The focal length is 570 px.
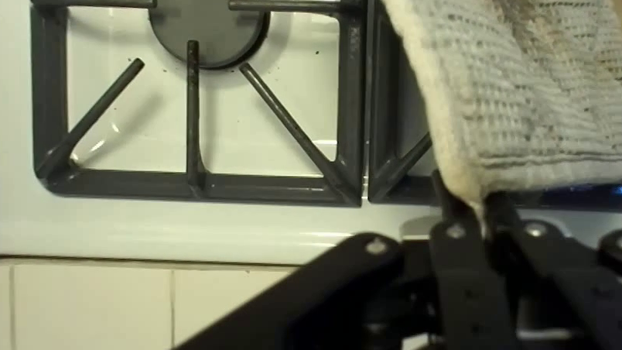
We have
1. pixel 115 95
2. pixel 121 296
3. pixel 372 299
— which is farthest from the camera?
pixel 121 296

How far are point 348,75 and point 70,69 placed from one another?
0.679 ft

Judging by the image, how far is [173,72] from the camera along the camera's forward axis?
1.419ft

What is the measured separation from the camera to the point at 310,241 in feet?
1.331

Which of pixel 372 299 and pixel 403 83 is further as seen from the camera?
pixel 403 83

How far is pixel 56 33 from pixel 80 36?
16 millimetres

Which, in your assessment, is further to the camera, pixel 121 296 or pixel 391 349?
pixel 121 296

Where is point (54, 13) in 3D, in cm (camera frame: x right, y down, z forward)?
(-18.0, -11.5, 41.5)

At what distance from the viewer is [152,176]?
16.35 inches

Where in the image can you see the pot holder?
(507, 35)

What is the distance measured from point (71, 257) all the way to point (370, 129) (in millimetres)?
232

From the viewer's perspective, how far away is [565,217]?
0.383 metres

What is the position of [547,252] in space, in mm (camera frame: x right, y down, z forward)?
(49, 16, 115)

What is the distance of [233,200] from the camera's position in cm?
41.0

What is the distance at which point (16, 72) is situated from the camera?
41.5cm

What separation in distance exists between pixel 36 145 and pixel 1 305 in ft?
0.380

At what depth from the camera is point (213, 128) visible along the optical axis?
432 mm

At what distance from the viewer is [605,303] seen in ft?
0.301
